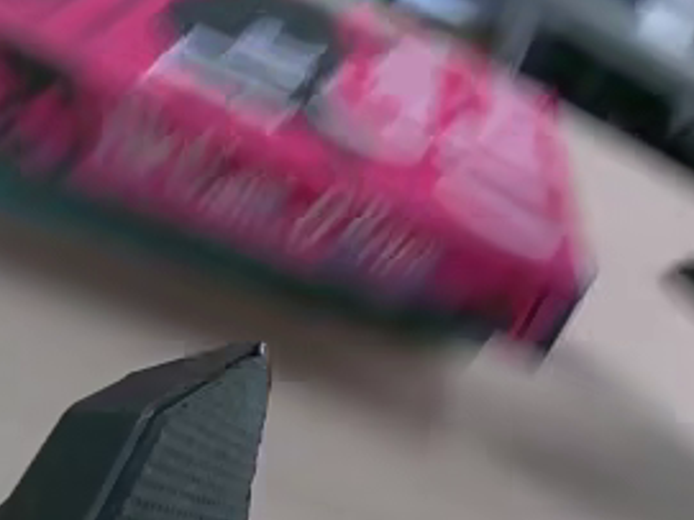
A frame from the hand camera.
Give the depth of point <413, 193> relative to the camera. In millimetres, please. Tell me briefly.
Point <413, 193> is at a depth of 268 millimetres.
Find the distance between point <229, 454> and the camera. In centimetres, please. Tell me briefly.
Point <229, 454> is at a depth of 9.4 centimetres.
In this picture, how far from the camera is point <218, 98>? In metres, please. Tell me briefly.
Along the camera's viewing axis, point <218, 98> is 0.270 metres out.
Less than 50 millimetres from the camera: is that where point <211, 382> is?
Nope.
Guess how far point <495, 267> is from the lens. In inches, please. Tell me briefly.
From where the picture was taken, point <495, 267> is about 10.3 inches away.
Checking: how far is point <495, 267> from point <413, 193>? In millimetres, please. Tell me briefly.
The distance separating point <495, 267> and point <413, 193> is roughly 29 millimetres.
